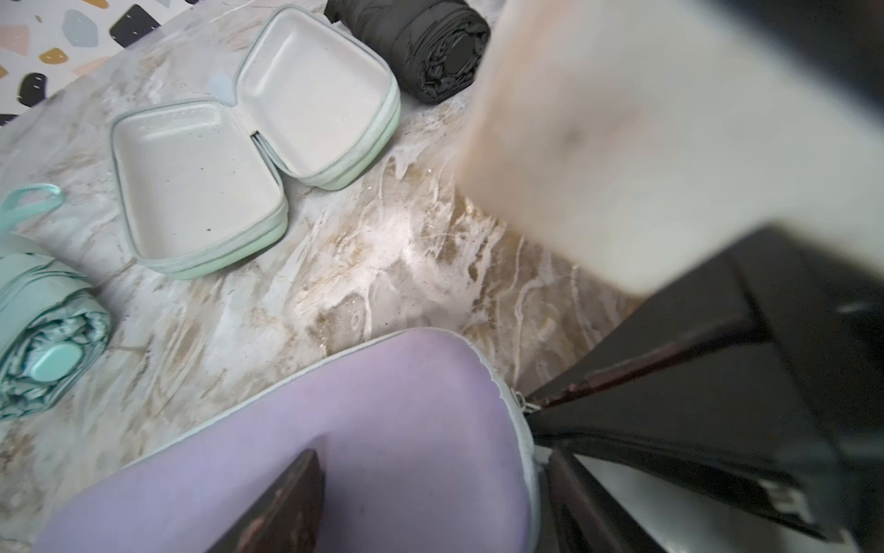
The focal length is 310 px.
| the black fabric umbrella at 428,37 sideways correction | left: 5 millimetres |
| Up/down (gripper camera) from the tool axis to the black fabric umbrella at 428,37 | up |
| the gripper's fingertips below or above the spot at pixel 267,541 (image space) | above |
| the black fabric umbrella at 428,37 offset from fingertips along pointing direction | 163 millimetres |
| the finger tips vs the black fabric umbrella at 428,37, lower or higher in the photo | lower |
